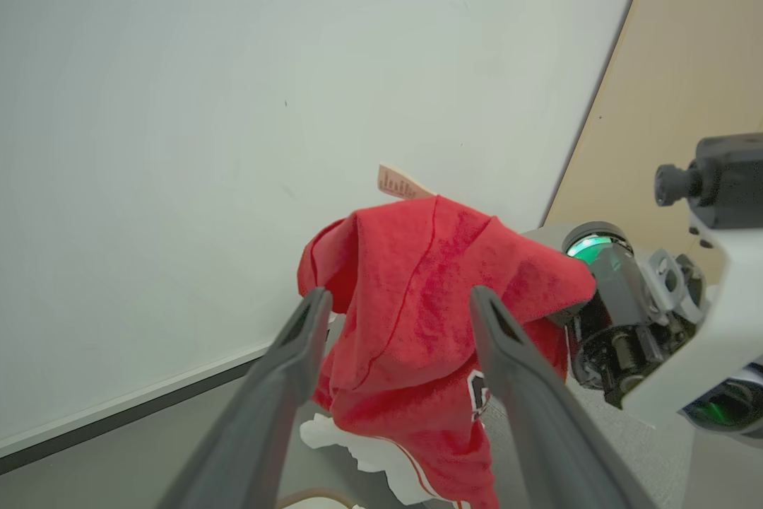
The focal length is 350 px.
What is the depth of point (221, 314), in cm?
70.2
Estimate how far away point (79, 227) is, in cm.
47.6
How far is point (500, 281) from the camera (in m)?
0.16
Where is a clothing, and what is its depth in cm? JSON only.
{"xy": [399, 260], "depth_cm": 16.4}
